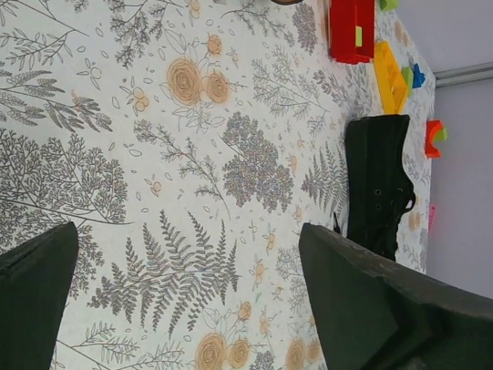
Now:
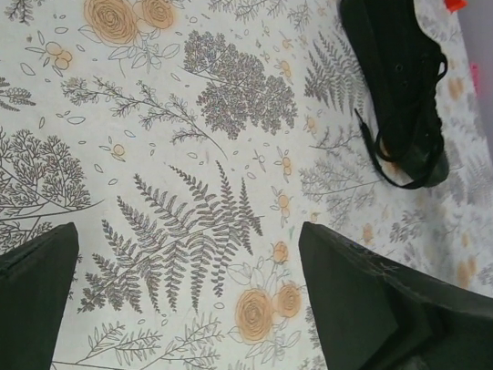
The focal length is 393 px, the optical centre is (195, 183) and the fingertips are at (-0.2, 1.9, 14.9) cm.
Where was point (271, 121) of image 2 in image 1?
[270, 201]
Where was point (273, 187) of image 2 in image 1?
[256, 255]
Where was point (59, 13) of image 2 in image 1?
[151, 67]
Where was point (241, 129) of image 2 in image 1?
[247, 200]
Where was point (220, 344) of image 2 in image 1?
out of view
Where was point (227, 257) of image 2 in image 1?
[205, 300]
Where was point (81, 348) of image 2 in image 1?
[79, 336]
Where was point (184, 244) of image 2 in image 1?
[178, 278]
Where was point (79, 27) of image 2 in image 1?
[160, 83]
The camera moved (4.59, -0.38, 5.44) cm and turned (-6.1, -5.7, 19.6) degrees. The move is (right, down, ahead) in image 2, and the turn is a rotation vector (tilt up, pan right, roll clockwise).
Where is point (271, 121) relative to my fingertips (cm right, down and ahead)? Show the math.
Same point in image 1: (270, 201)
Lens distortion: small
Without the rotation = (270, 201) rotated by (6.1, 5.7, -19.6) degrees = (306, 126)
Disparity in x = 306 − 271 = 35 px
Pixels from centre = 306 − 195 = 111 px
Depth = (focal length × move right − pixels from centre × move ahead) / disparity = (393 × 4.59 − 111 × 5.44) / 35 = (1803.87 − 603.84) / 35 = 1200.03 / 35 = 34.3 cm
Right of the camera = (x − centre x) × depth / focal length = (271 − 195) × 34.3 / 393 = 6.6 cm
Down from the camera = (y − centre y) × depth / focal length = (121 − 183) × 34.3 / 393 = -5.4 cm
From the fingertips = (right, down, depth) − fingertips = (6.6, -5.4, 34.3) − (-0.2, 1.9, 14.9) = (6.8, -7.3, 19.4) cm
Would closing now pinch that exact spot? no
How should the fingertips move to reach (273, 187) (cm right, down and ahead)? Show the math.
Same point in image 1: (256, 255)
Lens distortion: small
Without the rotation = (256, 255) rotated by (6.1, 5.7, -19.6) degrees = (309, 183)
Disparity in x = 309 − 273 = 36 px
Pixels from centre = 309 − 195 = 114 px
Depth = (focal length × move right − pixels from centre × move ahead) / disparity = (393 × 4.59 − 114 × 5.44) / 36 = (1803.87 − 620.16) / 36 = 1183.71 / 36 = 32.9 cm
Right of the camera = (x − centre x) × depth / focal length = (273 − 195) × 32.9 / 393 = 6.5 cm
Down from the camera = (y − centre y) × depth / focal length = (187 − 183) × 32.9 / 393 = 0.3 cm
From the fingertips = (right, down, depth) − fingertips = (6.5, 0.3, 32.9) − (-0.2, 1.9, 14.9) = (6.7, -1.6, 18.0) cm
Would closing now pinch that exact spot? no
